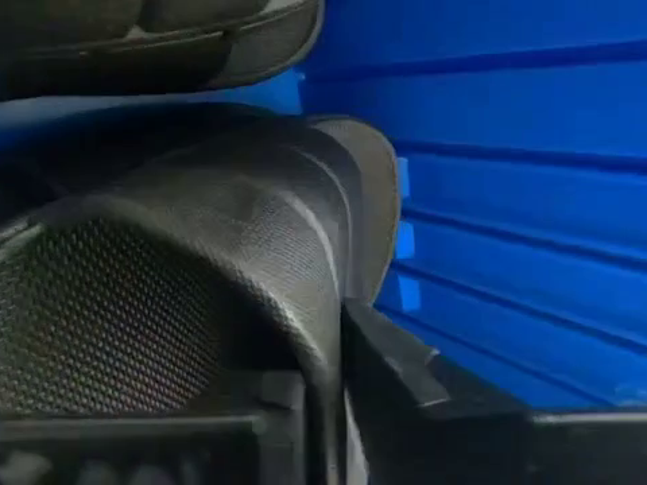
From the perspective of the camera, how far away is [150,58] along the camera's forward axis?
0.475 ft

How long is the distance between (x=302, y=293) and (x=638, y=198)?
0.378 feet

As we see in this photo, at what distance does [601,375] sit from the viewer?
170mm

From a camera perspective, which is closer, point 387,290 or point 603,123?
point 603,123

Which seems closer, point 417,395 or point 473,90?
point 417,395

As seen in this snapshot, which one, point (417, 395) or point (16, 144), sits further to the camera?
point (16, 144)

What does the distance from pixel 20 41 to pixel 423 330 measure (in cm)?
20.6

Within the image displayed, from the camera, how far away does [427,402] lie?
6.2 cm

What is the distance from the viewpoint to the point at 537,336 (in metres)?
0.18

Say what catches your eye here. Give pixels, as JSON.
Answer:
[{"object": "black slide", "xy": [134, 270]}]

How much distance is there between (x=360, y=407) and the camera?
90mm

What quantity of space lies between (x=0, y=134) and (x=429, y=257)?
18.3 cm

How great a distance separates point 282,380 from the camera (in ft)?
0.21

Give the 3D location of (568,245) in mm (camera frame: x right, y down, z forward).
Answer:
(86, 1, 161)

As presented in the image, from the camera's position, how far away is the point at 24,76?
0.12 meters

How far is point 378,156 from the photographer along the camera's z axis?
0.19 metres

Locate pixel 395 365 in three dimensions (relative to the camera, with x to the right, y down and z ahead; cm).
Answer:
(1.2, 2.0, 7.3)
